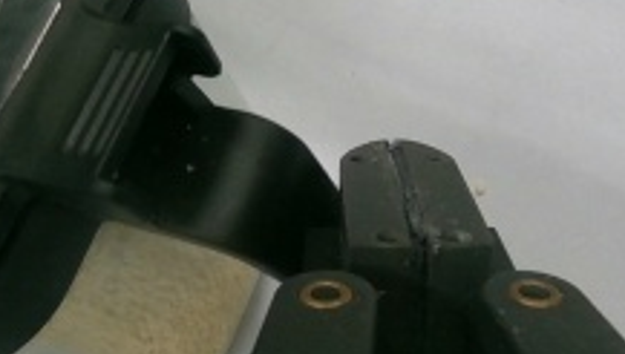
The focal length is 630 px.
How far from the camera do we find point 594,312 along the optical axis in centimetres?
6.7

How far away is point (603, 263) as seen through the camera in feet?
0.444

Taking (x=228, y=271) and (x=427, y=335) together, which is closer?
(x=427, y=335)

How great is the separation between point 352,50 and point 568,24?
0.059 metres

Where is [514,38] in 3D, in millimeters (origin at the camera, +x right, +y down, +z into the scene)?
(54, -37, 165)

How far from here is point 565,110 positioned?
0.153m

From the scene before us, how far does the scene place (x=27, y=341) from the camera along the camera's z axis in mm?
86

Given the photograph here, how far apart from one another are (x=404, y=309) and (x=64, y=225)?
45 mm

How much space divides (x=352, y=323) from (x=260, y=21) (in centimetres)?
14.1

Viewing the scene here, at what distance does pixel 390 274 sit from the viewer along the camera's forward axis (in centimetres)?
7.7

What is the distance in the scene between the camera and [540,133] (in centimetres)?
15.2

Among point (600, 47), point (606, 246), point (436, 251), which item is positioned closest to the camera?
point (436, 251)

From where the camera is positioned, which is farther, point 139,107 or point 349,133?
point 349,133

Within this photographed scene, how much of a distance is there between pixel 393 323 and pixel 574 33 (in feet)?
0.384

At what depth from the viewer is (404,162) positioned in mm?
96

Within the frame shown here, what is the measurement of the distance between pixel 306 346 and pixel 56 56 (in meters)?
0.047

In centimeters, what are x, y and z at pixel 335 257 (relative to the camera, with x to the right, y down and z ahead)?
(0.3, 1.1, 8.4)

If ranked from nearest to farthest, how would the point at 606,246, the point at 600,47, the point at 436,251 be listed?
the point at 436,251
the point at 606,246
the point at 600,47

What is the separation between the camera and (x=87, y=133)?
0.078 m

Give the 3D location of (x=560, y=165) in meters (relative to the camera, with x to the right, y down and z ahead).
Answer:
(0.059, -0.003, 0.147)

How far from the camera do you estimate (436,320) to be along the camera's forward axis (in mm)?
77

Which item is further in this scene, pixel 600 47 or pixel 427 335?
pixel 600 47

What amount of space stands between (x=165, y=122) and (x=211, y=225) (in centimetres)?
1.5
